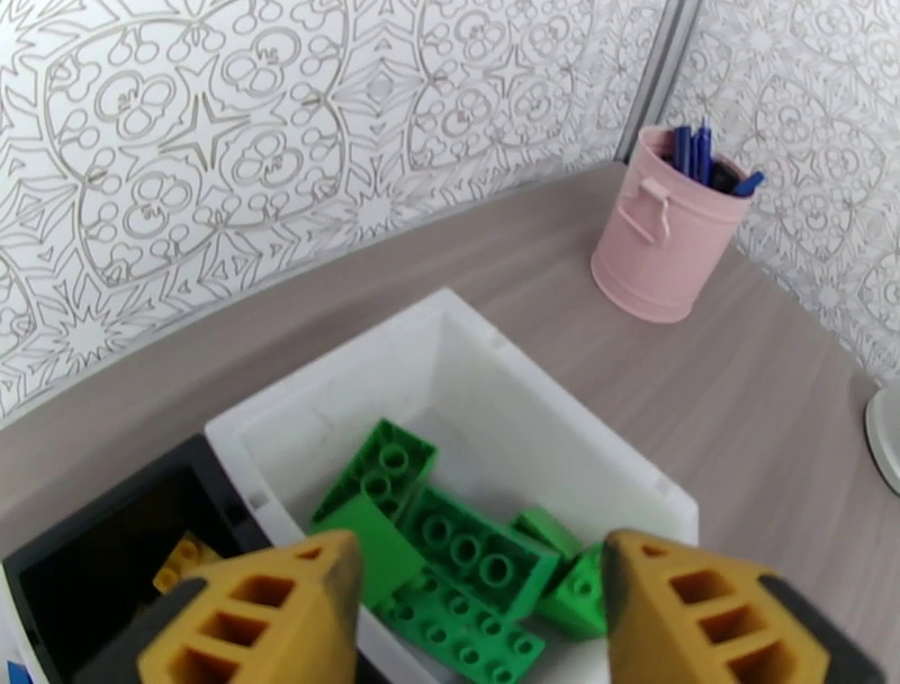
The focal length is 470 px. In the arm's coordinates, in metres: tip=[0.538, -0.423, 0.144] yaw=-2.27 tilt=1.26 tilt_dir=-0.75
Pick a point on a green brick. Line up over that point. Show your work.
Green brick: at (392, 561)
Going straight down, the gripper lands at: (436, 619)
Offset right in the image ≈ -0.020 m
Offset up in the image ≈ 0.024 m
Image right, in the arm's axes = (cos(yaw), sin(yaw)) = (cos(-2.27), sin(-2.27)) = (-0.644, -0.765)
Image up, in the arm's axes = (-sin(yaw), cos(yaw)) = (0.765, -0.644)
Move = offset right × image right + offset up × image up = -0.020 × (-0.644, -0.765) + 0.024 × (0.765, -0.644) = (0.031, 0.000) m
New position = tip + move = (0.538, -0.423) + (0.031, 0.000) = (0.569, -0.423) m
Length of the move = √(0.031² + 0.000²) = 0.031 m
Already lined up (within 0.02 m)? 0.031 ≥ 0.02, so no
